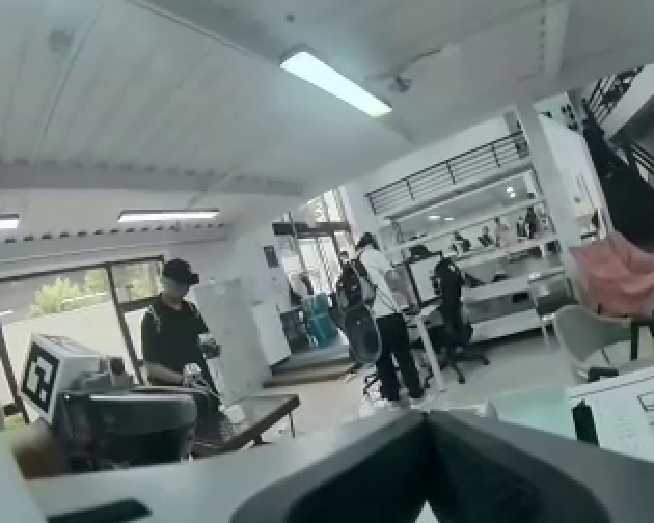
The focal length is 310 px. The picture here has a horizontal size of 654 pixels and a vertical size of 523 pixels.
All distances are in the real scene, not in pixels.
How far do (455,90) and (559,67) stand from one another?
1.144 metres

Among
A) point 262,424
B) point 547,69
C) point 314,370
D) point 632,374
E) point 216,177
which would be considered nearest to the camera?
point 632,374

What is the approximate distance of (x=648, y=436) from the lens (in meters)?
0.275

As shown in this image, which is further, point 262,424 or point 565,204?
point 565,204

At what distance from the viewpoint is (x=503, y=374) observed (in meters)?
2.276

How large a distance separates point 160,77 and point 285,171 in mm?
2216

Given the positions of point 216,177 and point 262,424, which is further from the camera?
point 216,177

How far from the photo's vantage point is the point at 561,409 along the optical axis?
0.420m

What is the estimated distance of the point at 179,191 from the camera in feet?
10.847

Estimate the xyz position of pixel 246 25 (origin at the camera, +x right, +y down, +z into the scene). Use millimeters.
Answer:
(-571, -1395, 1695)

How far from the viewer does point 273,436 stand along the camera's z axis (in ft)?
9.350

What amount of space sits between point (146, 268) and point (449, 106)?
4692 millimetres

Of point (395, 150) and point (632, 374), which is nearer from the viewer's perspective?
point (632, 374)

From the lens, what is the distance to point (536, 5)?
1.601 metres

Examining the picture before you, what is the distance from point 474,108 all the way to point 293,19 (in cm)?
239.8

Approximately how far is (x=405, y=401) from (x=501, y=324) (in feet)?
4.638

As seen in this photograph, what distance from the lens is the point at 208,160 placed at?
10.650 feet

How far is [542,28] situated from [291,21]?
214.0 centimetres

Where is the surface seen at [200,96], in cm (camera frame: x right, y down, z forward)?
(-99.6, -119.8, 224.1)

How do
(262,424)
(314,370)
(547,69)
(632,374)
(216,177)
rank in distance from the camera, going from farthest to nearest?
(314,370)
(216,177)
(547,69)
(262,424)
(632,374)

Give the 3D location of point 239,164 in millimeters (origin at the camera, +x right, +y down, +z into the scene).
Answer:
(-1002, -1062, 3549)

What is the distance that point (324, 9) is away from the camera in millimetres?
1677

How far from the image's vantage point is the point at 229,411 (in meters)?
2.047
